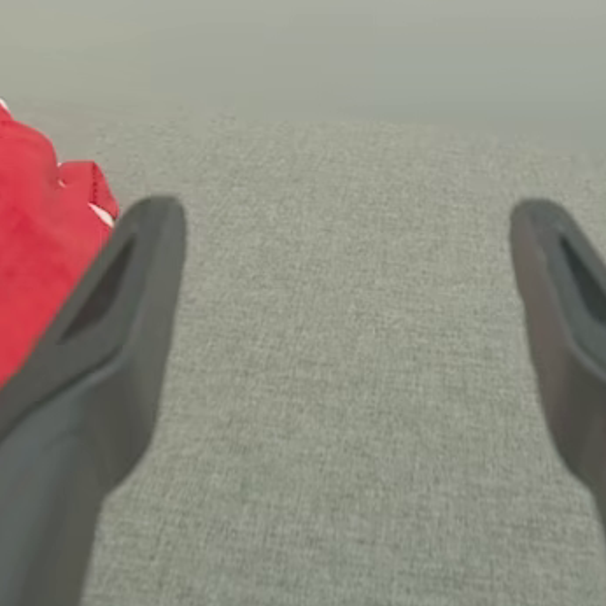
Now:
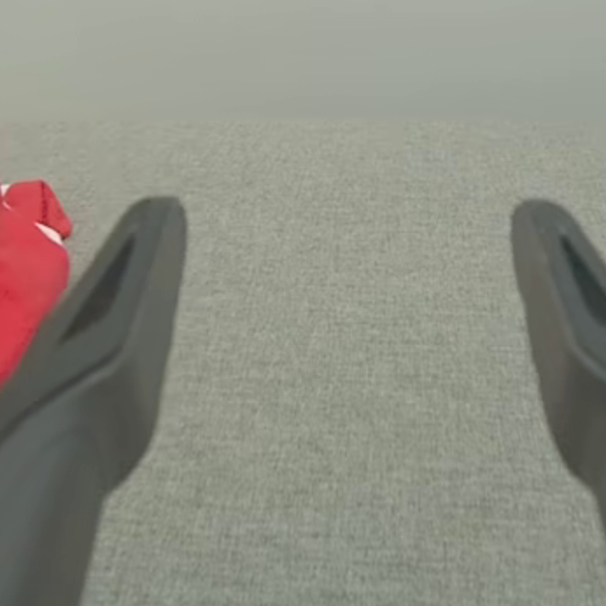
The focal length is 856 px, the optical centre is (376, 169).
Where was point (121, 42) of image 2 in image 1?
[164, 28]
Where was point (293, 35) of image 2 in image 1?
[335, 34]
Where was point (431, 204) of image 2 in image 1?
[480, 215]
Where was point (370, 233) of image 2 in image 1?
[418, 240]
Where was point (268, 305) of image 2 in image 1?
[316, 305]
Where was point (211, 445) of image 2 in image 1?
[257, 442]
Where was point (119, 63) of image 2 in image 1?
[160, 49]
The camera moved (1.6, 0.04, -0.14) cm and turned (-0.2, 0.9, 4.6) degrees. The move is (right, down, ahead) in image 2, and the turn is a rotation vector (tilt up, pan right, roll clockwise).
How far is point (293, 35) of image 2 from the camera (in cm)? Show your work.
In image 1: (335, 34)
Lens distortion: small
Without the rotation = (335, 34) rotated by (0.2, -0.9, -4.6) degrees = (311, 35)
Shift in x = 311 - 293 = 18 px
Pixels from centre = 311 - 376 = -65 px
Depth = (focal length * move right - pixels from centre * move ahead) / shift = (856 * 1.6 - (-65) * (-0.14)) / 18 = (1369.6 - 9.1) / 18 = 1360.5 / 18 = 75.6 cm
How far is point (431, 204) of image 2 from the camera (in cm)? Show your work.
In image 1: (480, 215)
Lens distortion: small
Without the rotation = (480, 215) rotated by (0.2, -0.9, -4.6) degrees = (470, 204)
Shift in x = 470 - 431 = 39 px
Pixels from centre = 470 - 376 = 94 px
Depth = (focal length * move right - pixels from centre * move ahead) / shift = (856 * 1.6 - 94 * (-0.14)) / 39 = (1369.6 - (-13.16)) / 39 = 1382.76 / 39 = 35.5 cm
